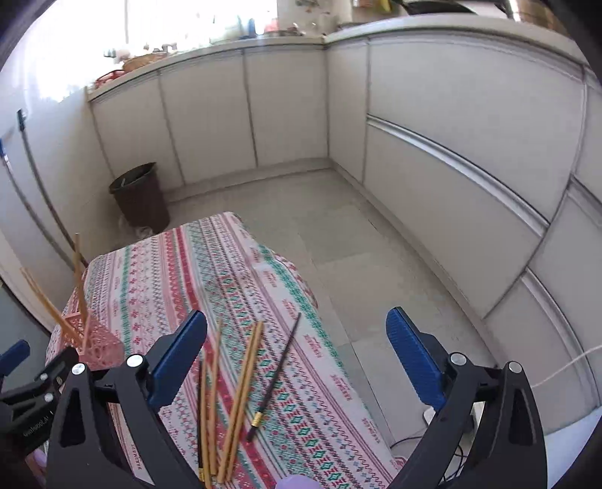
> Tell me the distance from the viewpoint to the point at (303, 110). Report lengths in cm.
103.3 cm.
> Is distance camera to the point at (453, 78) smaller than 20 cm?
No.
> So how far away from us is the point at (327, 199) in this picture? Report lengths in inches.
42.3 in.
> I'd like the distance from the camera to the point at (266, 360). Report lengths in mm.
287 mm.
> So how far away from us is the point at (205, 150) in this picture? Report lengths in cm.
102.7 cm.
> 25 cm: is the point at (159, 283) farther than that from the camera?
Yes.
